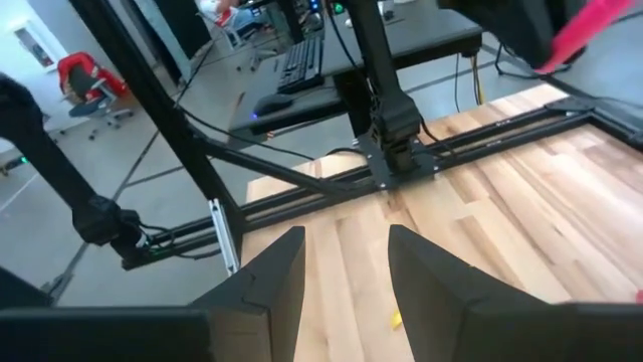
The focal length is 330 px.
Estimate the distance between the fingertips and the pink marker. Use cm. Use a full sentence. The Euclidean distance from the gripper fingertips to the pink marker is 15.2 cm.
